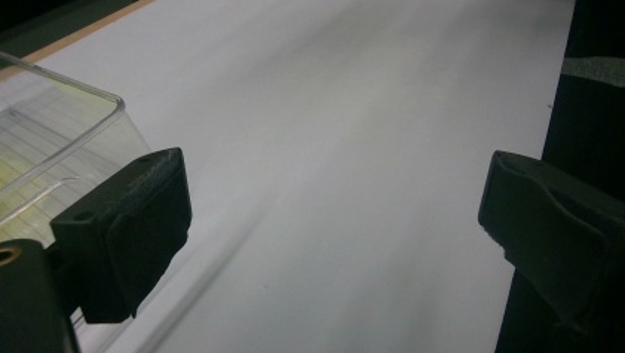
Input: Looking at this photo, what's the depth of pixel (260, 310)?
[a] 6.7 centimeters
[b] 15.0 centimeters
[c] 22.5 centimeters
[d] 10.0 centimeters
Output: [b]
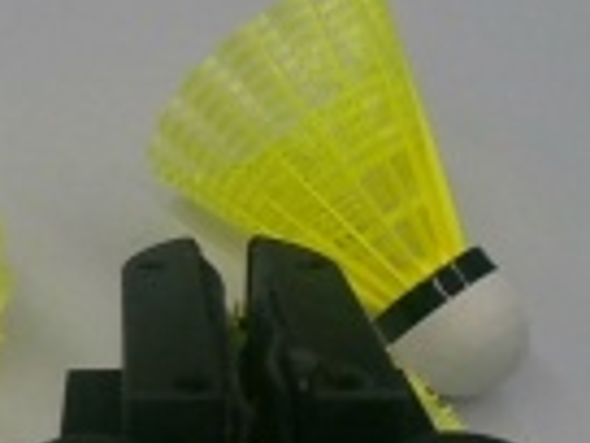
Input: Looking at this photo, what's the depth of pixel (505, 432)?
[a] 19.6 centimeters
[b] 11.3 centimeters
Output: [a]
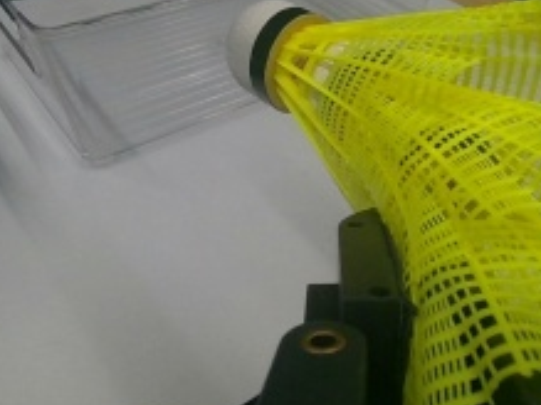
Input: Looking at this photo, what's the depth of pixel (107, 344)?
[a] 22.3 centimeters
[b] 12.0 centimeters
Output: [a]
